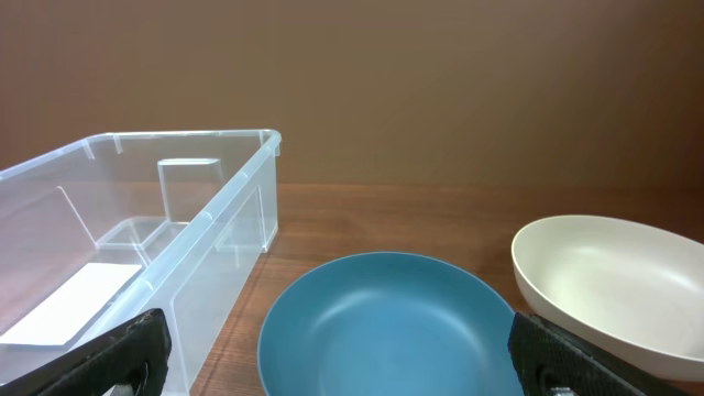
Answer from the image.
(1) So how far away from us is the surface at (486, 270) in this picture?
Solution: 40.4 cm
(2) For this image, determine the depth of the surface at (418, 250).
Solution: 44.4 cm
(3) Tell me the distance between the surface at (658, 114) and the surface at (486, 270).
Solution: 38.4 cm
(4) Next, the distance between the surface at (131, 188) and the surface at (457, 85).
Solution: 50.3 cm
